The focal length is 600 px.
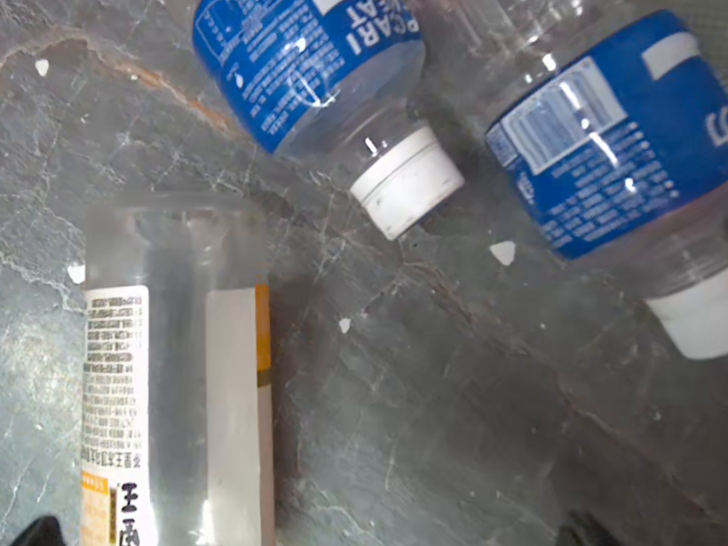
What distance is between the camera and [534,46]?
172 mm

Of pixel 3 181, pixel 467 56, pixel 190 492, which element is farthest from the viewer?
pixel 3 181

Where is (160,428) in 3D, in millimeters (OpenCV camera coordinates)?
(-56, 38, 161)

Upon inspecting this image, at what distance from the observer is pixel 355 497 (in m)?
0.219

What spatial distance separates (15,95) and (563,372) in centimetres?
23.0

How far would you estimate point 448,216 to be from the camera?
226 millimetres

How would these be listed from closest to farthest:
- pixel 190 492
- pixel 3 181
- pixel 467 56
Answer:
pixel 190 492
pixel 467 56
pixel 3 181

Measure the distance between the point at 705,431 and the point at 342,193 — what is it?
14.7 cm

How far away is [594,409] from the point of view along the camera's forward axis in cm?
22.4

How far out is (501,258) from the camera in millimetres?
225

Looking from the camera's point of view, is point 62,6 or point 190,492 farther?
point 62,6

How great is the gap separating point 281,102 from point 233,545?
0.117 metres

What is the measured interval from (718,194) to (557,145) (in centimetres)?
4.2

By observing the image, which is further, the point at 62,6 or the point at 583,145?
the point at 62,6

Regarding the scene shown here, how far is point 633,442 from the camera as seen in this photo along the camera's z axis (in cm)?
22.4

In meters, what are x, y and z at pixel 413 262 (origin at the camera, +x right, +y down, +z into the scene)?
(0.017, -0.005, 0.224)

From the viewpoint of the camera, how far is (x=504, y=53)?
0.578 ft

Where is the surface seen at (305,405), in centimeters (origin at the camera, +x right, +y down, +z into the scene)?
(-2.2, 4.3, 22.0)

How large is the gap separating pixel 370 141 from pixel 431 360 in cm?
8.2

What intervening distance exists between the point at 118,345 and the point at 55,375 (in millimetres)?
73

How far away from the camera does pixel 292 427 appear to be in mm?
219

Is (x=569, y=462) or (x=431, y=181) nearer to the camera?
(x=431, y=181)

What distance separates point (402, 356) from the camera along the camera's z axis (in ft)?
0.729
